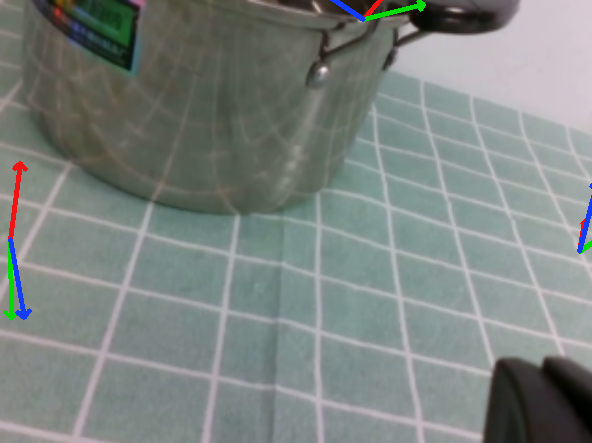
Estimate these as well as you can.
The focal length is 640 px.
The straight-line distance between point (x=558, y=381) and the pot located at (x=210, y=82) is 23.7 cm.
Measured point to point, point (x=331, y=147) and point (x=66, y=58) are 15.2 cm apart.
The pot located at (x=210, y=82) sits 30.7 cm from the camera.
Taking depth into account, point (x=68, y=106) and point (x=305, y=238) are 14.8 cm apart.
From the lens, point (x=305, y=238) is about 37.5 cm away.
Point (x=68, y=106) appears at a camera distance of 33.6 cm.
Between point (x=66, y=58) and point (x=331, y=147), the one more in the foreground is point (x=66, y=58).
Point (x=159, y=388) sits 27.0 cm from the camera.
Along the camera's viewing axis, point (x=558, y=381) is 10.5 cm out.
